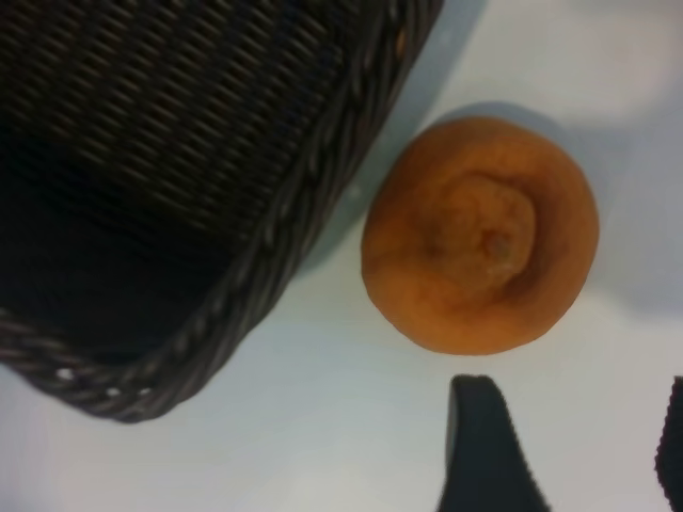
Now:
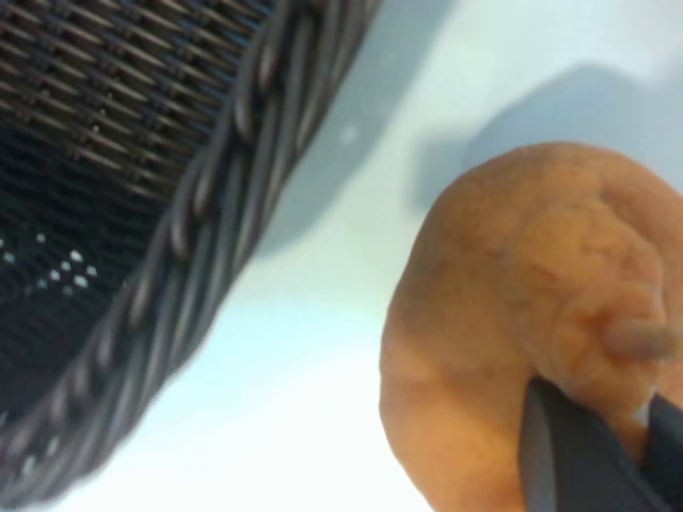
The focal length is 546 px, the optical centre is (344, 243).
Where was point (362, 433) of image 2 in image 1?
[365, 434]
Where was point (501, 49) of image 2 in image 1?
hidden
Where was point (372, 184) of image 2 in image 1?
hidden
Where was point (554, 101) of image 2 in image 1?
hidden
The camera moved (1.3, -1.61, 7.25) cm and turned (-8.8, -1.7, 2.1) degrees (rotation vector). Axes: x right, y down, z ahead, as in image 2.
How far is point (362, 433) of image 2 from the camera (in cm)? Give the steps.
In image 1: (365, 434)
Lens distortion: small
Corrected for the turn = (365, 434) rotated by (8.8, 1.7, -2.1) degrees = (385, 343)
Parallax in y = 343 - 433 = -90 px
Pixels from centre = 343 - 243 = 100 px
Depth = (focal length * move down - pixels from centre * move ahead) / parallax = (546 * (-1.61) - 100 * 7.25) / (-90) = (-879.06 - 725) / (-90) = -1604.06 / (-90) = 17.8 cm
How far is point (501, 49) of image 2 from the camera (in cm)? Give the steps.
In image 1: hidden, so can't triangulate
Depth ~ 16.4 cm
